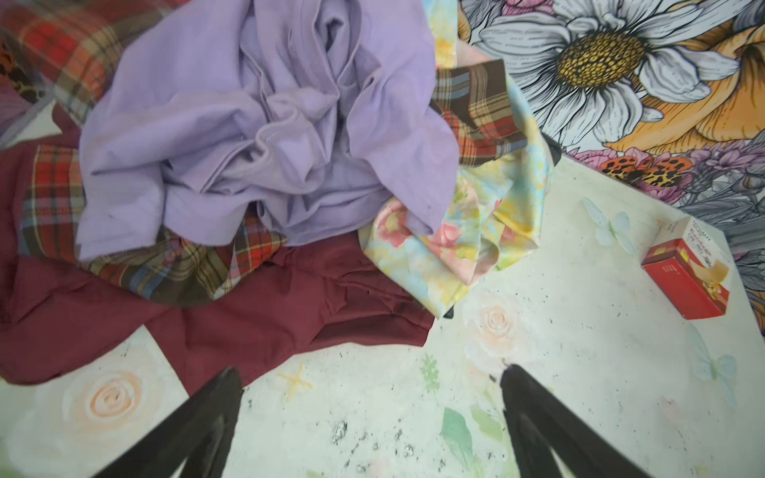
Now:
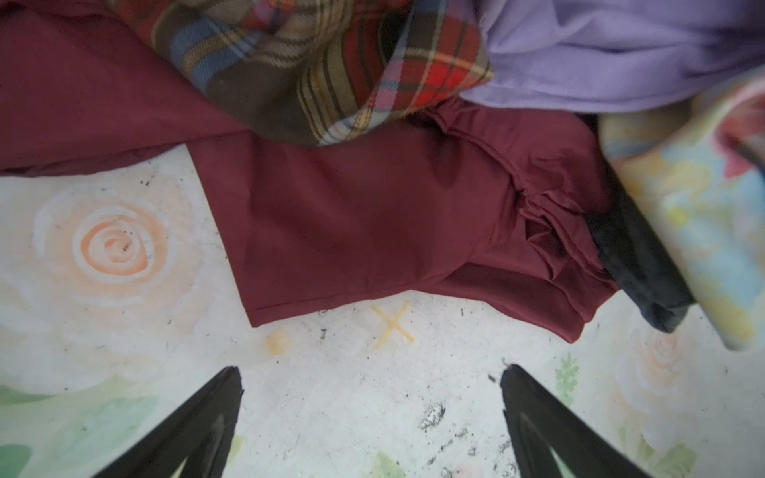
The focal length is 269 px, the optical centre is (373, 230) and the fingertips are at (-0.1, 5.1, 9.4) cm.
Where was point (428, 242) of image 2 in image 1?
[291, 323]
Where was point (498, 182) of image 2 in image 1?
[316, 279]
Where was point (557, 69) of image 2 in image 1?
[326, 218]
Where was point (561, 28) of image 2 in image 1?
[308, 211]
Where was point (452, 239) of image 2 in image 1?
[303, 317]
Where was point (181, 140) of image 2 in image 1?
[140, 324]
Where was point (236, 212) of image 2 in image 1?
[180, 350]
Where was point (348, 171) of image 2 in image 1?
[238, 304]
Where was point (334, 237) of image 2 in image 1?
[239, 342]
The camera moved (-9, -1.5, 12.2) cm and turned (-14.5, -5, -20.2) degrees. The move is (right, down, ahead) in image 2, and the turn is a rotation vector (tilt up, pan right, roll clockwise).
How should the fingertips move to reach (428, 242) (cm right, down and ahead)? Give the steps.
Match in image 1: (291, 323)
Lens distortion: small
Without the rotation = (291, 323) rotated by (14.5, 5, 20.2) degrees = (305, 224)
Parallax in x = 305 - 428 = -123 px
Pixels from centre = 305 - 373 = -68 px
Depth = (focal length * move right - pixels from centre * move ahead) / parallax = (269 * (-9) - (-68) * 12.2) / (-123) = (-2421 - (-829.6)) / (-123) = -1591.4 / (-123) = 12.9 cm
Right of the camera = (x - centre x) * depth / focal length = (428 - 373) * 12.9 / 269 = 2.6 cm
Down from the camera = (y - centre y) * depth / focal length = (242 - 230) * 12.9 / 269 = 0.6 cm
From the fingertips = (right, down, depth) - fingertips = (2.6, 0.6, 12.9) - (-0.1, 5.1, 9.4) = (2.7, -4.5, 3.5) cm
Between the fingers? no
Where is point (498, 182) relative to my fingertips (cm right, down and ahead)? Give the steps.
Match in image 1: (316, 279)
Lens distortion: small
Without the rotation = (316, 279) rotated by (14.5, 5, 20.2) degrees = (339, 193)
Parallax in x = 339 - 498 = -159 px
Pixels from centre = 339 - 373 = -34 px
Depth = (focal length * move right - pixels from centre * move ahead) / parallax = (269 * (-9) - (-34) * 12.2) / (-159) = (-2421 - (-414.8)) / (-159) = -2006.2 / (-159) = 12.6 cm
Right of the camera ≈ 5.9 cm
Down from the camera ≈ -2.1 cm
From the fingertips = (right, down, depth) - fingertips = (5.9, -2.1, 12.6) - (-0.1, 5.1, 9.4) = (6.0, -7.2, 3.2) cm
Between the fingers? no
